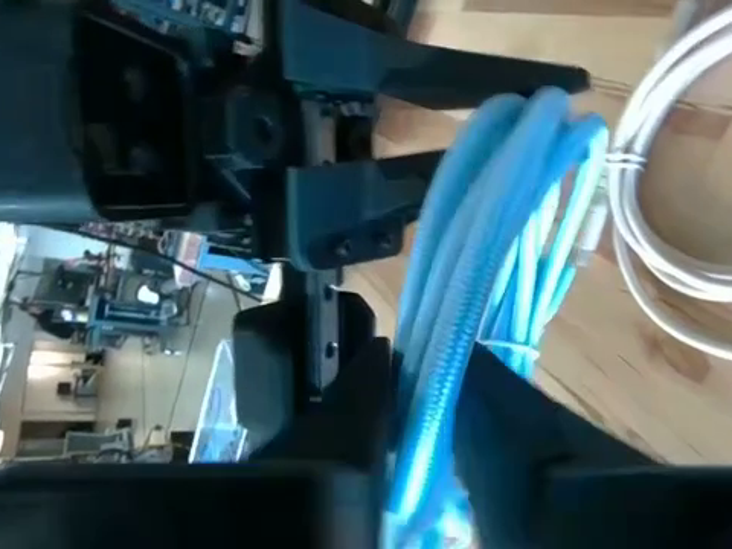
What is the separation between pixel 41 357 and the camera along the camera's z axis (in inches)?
153.80

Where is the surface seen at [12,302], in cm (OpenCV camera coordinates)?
(-265.3, 21.3, 379.3)

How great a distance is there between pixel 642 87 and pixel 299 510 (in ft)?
1.04

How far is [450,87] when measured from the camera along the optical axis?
132 millimetres

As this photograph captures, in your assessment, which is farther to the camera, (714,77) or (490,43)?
(490,43)

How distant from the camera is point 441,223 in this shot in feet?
0.30

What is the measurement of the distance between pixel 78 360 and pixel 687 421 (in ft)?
14.94

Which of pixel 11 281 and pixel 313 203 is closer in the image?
pixel 313 203

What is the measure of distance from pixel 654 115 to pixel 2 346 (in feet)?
15.00

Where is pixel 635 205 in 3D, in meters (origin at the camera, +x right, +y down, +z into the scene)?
(0.146, -0.038, 0.260)

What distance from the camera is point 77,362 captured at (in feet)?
13.18

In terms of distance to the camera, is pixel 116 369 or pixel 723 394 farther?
pixel 116 369

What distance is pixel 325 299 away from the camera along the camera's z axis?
0.16 metres

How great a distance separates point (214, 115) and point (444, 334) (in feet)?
0.31

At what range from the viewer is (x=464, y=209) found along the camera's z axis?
0.09 metres

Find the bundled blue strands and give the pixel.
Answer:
(427,427)

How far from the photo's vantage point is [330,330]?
6.32 inches

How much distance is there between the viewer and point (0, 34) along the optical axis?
0.11 metres
